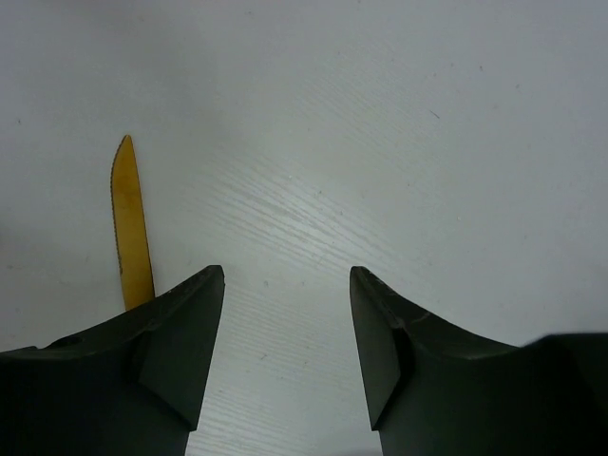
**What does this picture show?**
It shows a yellow-orange, blade-shaped object on a pale surface, with two black gripper fingers at the bottom of the view.

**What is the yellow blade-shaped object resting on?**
It is lying on a pale, whitish-grey surface.

**Ranking pixel (524,330) and the point @ (130,228) by distance from the camera, which comes out farther?**
pixel (524,330)

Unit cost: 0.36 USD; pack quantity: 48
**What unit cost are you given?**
0.36 USD

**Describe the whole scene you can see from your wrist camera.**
A pale, dimly lit surface fills most of the view. A narrow yellow-orange object shaped like a knife blade lies on the left, with its lower end hidden behind a gripper finger. Two dark gripper fingers reach in from the bottom corners.

**What's the distance from my viewpoint to pixel (106,123) in centimetres?**
about 19.1cm

